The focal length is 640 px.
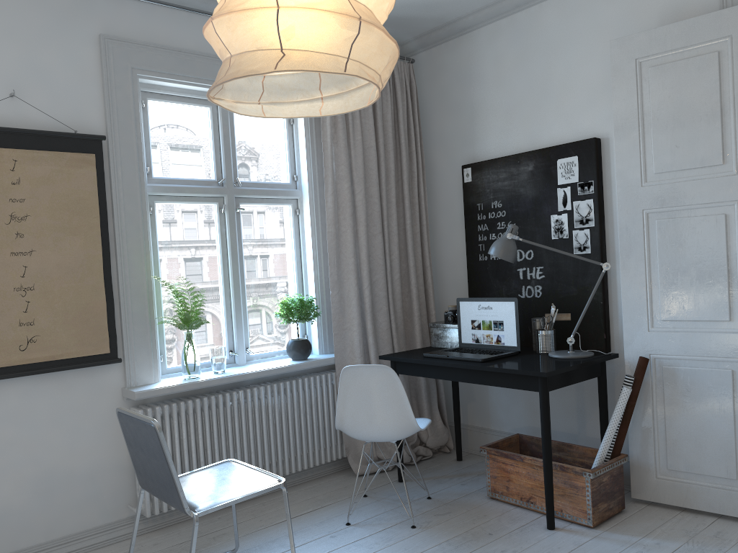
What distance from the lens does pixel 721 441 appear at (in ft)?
9.81

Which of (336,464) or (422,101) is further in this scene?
(422,101)

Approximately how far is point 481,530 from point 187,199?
2.34m

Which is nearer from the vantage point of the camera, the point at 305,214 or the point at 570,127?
the point at 570,127

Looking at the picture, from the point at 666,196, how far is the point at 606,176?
1.43 ft

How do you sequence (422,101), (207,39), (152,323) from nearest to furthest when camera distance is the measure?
(207,39)
(152,323)
(422,101)

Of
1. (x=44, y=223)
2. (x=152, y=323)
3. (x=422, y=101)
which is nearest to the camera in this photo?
(x=44, y=223)

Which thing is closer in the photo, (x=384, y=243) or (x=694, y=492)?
(x=694, y=492)

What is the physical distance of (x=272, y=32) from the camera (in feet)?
3.19

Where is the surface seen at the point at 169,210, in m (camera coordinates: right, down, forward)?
(-1.11, -0.43, 3.55)

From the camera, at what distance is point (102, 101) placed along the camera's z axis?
3.21 metres

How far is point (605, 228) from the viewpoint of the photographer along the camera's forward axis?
348 centimetres

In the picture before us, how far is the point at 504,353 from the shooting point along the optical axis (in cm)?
342

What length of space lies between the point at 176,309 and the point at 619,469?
2471mm

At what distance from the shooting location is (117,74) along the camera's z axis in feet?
10.6

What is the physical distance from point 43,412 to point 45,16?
1.88 meters

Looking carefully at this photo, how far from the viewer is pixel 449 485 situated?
3.69 metres

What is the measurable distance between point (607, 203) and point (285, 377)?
2.10 metres

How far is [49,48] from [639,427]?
3.44 metres

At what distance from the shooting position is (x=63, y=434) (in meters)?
3.07

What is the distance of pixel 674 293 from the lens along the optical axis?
308cm

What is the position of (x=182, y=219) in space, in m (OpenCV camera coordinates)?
(-1.05, -0.39, 3.61)

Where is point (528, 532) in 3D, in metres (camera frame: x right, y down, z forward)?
(0.75, 1.15, 3.00)
